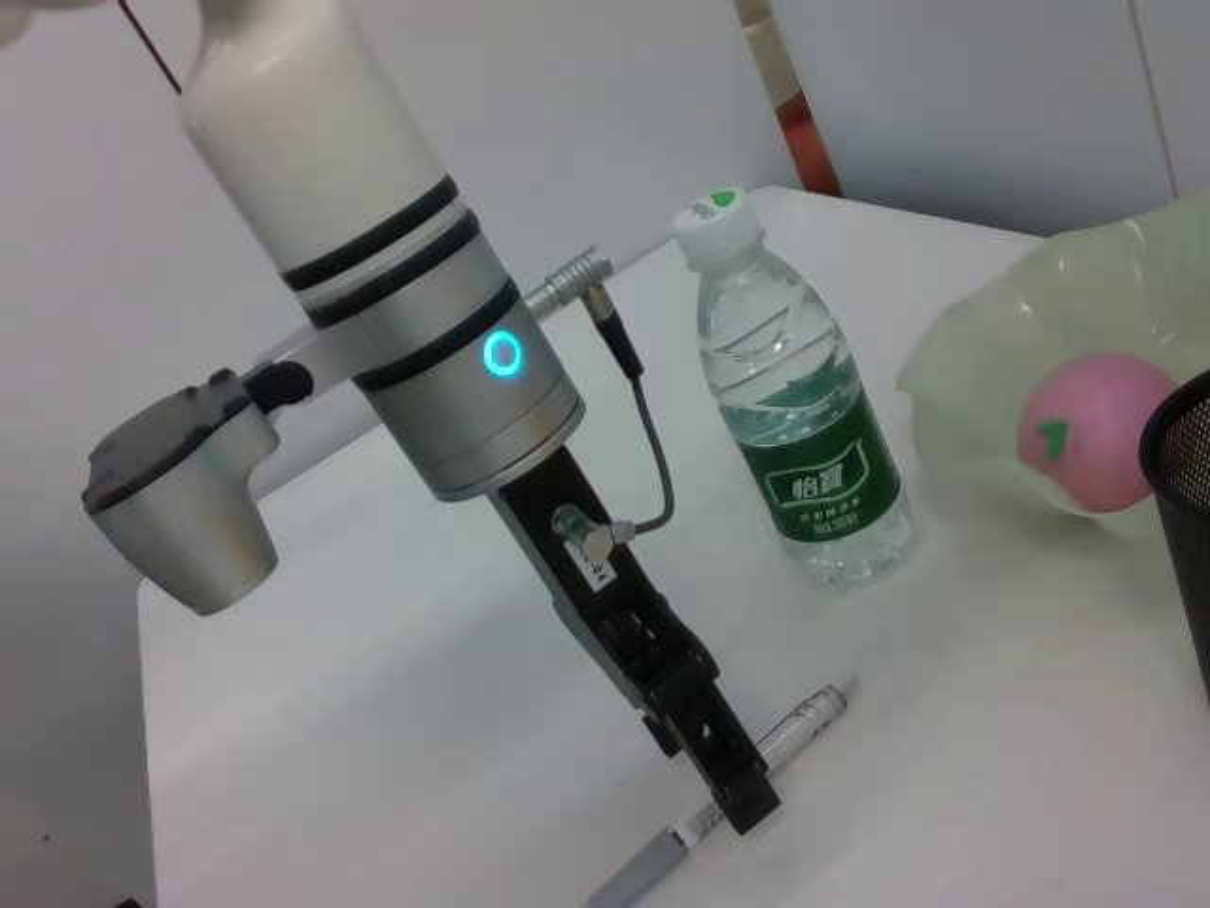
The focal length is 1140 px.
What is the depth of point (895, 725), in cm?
43.4
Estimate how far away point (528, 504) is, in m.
0.34
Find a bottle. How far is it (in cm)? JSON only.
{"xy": [783, 377], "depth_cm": 45.9}
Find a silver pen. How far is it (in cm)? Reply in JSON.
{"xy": [821, 710], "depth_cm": 44.4}
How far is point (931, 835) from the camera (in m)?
0.39
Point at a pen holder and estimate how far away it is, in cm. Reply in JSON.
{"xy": [1175, 453], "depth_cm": 35.4}
